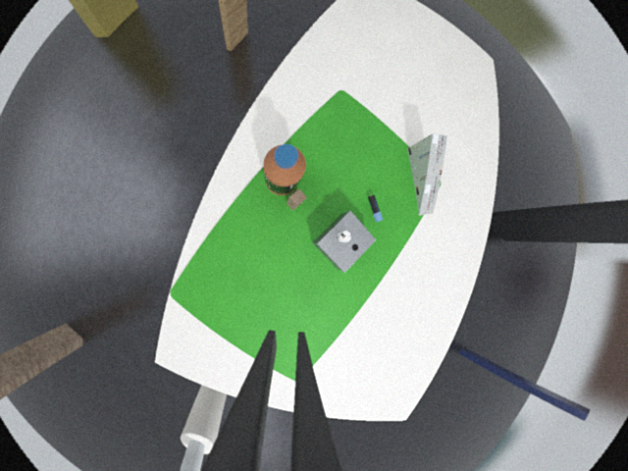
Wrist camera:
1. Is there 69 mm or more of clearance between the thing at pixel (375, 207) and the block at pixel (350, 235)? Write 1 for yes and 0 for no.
0
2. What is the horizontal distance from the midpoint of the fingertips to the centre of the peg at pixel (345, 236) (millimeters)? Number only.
118
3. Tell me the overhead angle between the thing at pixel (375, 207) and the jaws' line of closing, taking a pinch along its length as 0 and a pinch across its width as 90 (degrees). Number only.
69
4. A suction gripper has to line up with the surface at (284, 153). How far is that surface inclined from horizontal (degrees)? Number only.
0
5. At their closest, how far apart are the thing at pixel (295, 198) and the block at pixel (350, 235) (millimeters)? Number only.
64
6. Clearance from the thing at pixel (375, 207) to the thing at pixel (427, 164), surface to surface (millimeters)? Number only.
96
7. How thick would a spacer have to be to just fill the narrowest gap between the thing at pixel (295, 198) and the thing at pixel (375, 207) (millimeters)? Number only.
126
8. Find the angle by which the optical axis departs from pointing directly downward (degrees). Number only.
10
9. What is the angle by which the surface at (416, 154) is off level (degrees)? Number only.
90
